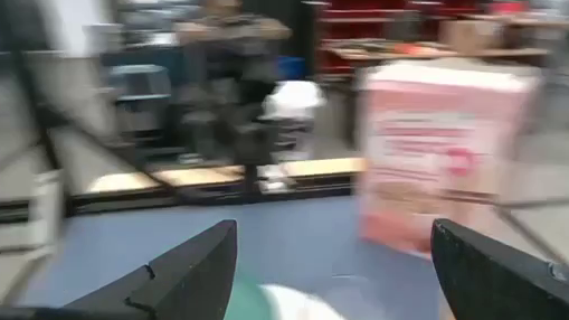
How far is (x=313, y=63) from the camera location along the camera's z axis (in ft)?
12.23

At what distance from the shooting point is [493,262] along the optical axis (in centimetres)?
7.3

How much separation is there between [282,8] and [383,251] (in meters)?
3.21

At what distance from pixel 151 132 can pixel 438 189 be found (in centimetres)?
264.7

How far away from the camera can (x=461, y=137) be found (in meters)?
0.48

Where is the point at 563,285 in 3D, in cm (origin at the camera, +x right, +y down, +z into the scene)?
(5.0, 2.3, 6.1)

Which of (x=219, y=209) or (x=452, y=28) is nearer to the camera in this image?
(x=219, y=209)

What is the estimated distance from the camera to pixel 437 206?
535mm

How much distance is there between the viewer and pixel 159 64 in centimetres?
258.0

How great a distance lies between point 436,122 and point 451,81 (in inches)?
2.33

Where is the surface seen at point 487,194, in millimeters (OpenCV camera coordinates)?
(291, 49, 493)

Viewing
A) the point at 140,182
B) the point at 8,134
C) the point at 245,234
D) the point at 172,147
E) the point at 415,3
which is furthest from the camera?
the point at 415,3

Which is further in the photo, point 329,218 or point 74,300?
point 329,218

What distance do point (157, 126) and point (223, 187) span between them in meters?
2.22

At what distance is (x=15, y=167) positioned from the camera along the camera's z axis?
281.5 cm

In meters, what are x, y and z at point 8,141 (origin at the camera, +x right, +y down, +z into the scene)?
(-2.497, -0.165, 3.286)

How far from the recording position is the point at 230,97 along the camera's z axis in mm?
525

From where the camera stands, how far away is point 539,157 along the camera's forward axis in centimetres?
285.3

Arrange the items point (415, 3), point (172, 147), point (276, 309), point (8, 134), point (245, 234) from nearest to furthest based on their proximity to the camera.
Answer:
1. point (276, 309)
2. point (245, 234)
3. point (172, 147)
4. point (8, 134)
5. point (415, 3)

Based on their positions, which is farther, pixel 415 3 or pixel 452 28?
pixel 415 3

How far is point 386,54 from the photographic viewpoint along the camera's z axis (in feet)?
9.76

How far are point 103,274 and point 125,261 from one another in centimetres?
3.8

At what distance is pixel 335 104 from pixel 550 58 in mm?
2029
